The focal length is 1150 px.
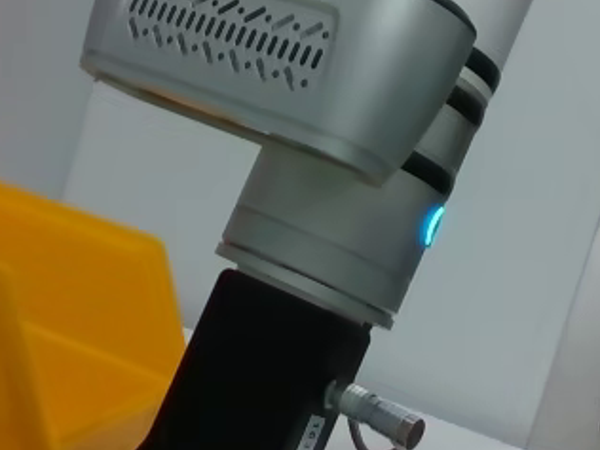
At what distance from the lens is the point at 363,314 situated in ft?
1.030

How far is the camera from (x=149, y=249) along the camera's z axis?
54.2 cm

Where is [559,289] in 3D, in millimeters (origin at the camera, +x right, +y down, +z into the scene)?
(181, 45, 825)

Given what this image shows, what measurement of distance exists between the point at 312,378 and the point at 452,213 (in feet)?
1.786

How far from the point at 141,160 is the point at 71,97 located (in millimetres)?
73

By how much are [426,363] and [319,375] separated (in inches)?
21.75

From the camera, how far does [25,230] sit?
0.555m

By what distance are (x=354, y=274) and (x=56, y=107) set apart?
0.581 metres

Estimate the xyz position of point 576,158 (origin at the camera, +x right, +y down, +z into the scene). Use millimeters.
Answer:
(192, -47, 818)

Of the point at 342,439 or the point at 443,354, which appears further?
the point at 443,354

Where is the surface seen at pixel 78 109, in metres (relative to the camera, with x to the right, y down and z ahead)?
(-0.172, -0.090, 0.888)

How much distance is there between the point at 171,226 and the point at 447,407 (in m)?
0.247

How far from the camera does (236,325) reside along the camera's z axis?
31.5 cm

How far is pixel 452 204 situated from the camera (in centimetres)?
84.0

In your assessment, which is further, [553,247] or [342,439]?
[553,247]

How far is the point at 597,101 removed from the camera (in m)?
0.813

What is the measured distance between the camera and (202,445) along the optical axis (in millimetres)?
316

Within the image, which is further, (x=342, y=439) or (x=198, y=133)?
(x=198, y=133)

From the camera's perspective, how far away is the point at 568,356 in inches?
96.35

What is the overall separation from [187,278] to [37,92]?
0.186 metres

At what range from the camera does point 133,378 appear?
539 mm
